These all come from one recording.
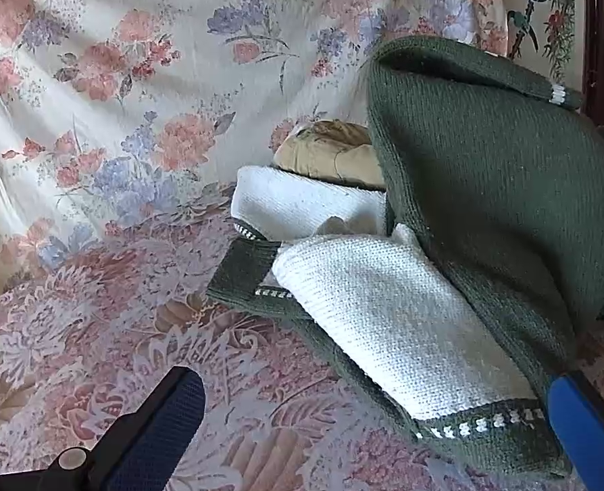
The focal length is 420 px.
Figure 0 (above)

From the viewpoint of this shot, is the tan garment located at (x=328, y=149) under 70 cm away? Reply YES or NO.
YES.
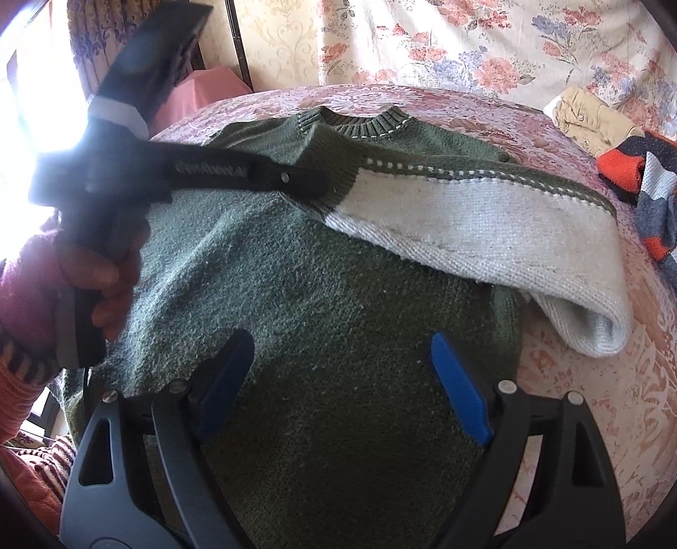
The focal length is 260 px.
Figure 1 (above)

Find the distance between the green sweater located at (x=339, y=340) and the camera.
Approximately 12.1 cm.
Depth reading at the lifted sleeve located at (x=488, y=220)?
Approximately 13.0 cm.
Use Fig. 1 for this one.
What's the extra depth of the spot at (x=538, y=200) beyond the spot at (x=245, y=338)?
Approximately 2.3 cm.
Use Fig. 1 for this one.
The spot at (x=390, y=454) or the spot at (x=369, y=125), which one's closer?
The spot at (x=390, y=454).
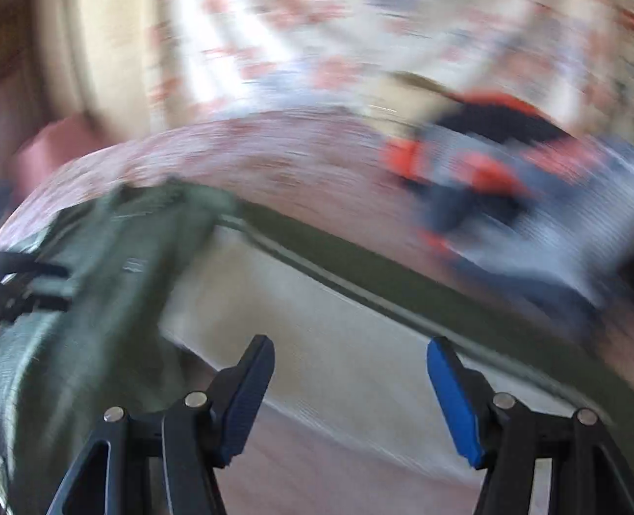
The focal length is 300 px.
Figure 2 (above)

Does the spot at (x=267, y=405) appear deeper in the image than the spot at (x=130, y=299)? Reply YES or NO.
NO.
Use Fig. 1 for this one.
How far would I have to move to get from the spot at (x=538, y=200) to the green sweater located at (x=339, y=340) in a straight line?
Approximately 14.8 cm.
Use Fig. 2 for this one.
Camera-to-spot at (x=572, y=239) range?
Approximately 13.9 cm.
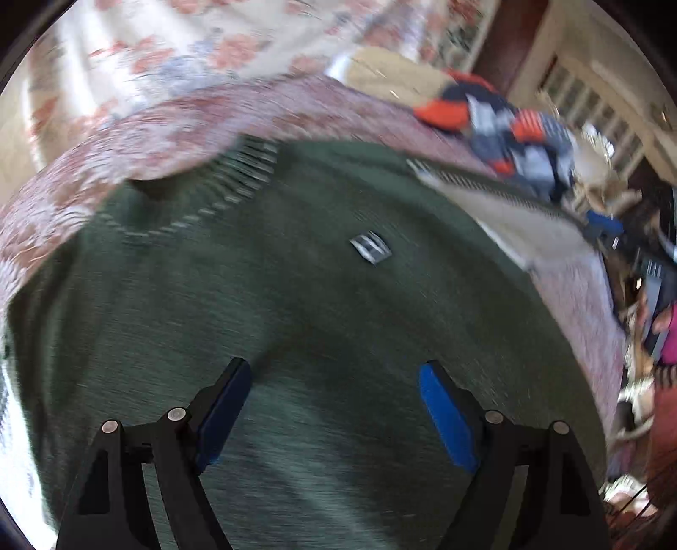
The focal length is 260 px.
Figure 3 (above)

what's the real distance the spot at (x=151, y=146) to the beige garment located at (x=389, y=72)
Approximately 36.4 cm.
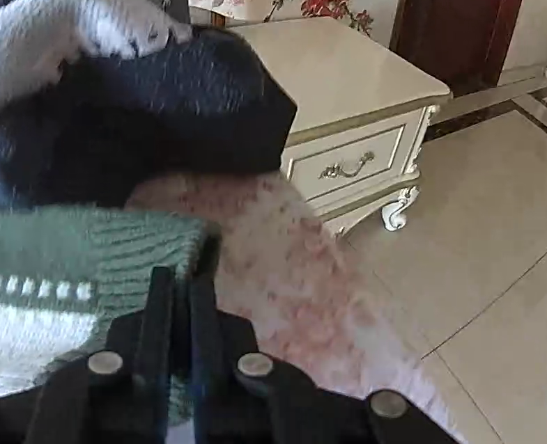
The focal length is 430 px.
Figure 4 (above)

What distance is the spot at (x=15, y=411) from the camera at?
Approximately 6.4 cm.
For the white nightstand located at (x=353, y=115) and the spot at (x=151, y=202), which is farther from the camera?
The white nightstand located at (x=353, y=115).
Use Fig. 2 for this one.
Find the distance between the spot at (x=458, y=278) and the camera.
Approximately 21.6 cm.
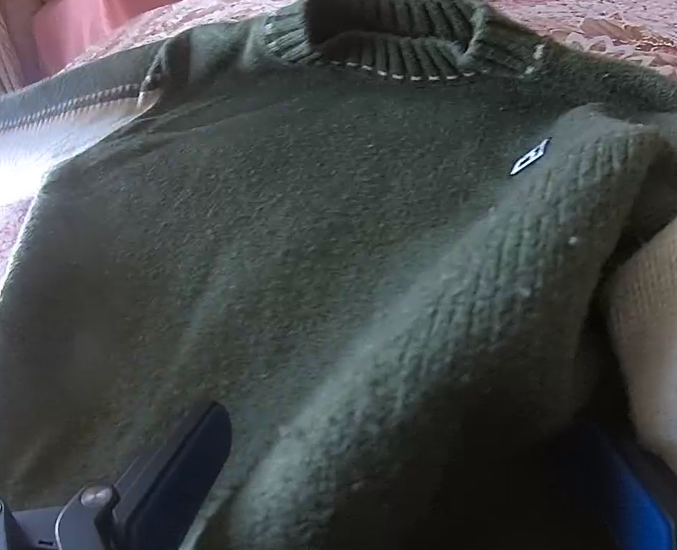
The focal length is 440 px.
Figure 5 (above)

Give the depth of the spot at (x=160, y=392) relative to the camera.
Approximately 14.3 cm.
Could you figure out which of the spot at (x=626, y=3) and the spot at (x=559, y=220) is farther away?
The spot at (x=626, y=3).
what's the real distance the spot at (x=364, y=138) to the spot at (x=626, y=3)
Approximately 33.4 cm.
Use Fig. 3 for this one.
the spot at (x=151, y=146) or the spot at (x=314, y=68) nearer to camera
The spot at (x=151, y=146).
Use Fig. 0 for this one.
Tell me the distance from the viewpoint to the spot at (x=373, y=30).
Approximately 77.3 cm.
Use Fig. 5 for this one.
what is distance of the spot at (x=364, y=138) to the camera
Approximately 19.9 cm.
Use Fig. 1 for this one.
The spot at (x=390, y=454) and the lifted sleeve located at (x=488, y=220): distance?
Approximately 12.9 cm.
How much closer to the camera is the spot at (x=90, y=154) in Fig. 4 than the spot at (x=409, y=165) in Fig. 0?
3.3 cm.
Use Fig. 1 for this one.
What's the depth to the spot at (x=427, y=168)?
Approximately 17.5 cm.
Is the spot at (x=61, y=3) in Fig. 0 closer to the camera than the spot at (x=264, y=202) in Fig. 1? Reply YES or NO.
NO.
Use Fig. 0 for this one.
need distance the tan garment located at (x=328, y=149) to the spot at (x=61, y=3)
Approximately 57.7 cm.
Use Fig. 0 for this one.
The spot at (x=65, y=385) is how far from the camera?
Approximately 32.8 cm.
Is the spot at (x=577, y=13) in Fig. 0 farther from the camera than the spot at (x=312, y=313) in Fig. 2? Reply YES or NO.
YES.
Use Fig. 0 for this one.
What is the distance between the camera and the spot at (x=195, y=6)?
Approximately 64.4 cm.
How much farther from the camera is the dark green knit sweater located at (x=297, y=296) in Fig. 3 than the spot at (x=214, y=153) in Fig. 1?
6.4 cm.
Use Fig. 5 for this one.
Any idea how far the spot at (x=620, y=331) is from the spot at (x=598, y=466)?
Approximately 3.3 cm.
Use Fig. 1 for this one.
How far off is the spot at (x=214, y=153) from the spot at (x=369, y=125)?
Approximately 23.4 cm.
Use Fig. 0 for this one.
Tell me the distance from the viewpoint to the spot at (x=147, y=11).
Approximately 61.6 cm.
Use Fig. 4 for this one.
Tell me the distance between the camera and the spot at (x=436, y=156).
Approximately 161.8 cm.
